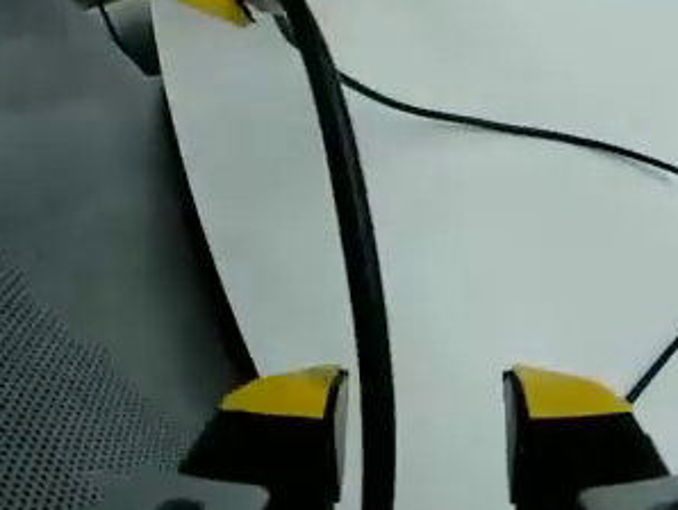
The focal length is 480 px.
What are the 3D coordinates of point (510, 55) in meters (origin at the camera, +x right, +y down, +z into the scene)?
(0.158, -0.184, 0.398)

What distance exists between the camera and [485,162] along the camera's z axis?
344mm

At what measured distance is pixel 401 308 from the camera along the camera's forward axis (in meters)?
0.30

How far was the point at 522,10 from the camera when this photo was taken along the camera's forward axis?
16.95 inches

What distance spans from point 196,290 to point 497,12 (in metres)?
0.39

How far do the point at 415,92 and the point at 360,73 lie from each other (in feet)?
0.16

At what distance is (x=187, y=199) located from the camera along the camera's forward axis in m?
0.35

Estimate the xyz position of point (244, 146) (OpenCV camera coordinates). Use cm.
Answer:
(-7.2, -7.8, 35.1)

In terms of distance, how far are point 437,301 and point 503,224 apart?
0.08 metres

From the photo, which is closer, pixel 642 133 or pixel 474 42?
pixel 642 133

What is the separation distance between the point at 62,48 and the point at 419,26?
0.32 metres

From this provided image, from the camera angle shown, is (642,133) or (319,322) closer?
(319,322)

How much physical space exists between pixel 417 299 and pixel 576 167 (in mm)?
173

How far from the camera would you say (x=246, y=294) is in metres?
0.30

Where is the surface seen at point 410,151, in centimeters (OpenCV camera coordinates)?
(5.3, -7.7, 34.9)

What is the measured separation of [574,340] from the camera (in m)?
0.28

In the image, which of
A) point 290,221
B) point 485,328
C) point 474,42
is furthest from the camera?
point 474,42

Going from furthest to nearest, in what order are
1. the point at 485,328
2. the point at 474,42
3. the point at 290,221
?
1. the point at 474,42
2. the point at 290,221
3. the point at 485,328

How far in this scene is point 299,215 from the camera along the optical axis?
0.33m

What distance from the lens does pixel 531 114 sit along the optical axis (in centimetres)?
36.5

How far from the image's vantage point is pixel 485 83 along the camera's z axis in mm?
381

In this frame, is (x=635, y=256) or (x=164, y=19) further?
(x=164, y=19)

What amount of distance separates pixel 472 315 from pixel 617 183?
0.17m
